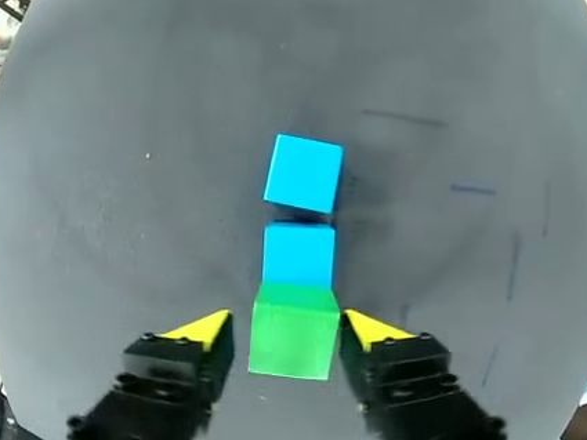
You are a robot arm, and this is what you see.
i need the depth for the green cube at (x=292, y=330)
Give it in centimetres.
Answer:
9.8 cm
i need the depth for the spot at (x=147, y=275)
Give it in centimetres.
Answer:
15.7 cm
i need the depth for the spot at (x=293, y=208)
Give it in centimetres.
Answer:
15.5 cm
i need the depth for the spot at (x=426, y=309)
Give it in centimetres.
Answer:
15.8 cm
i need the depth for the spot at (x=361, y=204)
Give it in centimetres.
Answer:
15.5 cm
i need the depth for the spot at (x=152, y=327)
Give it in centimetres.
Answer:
15.8 cm
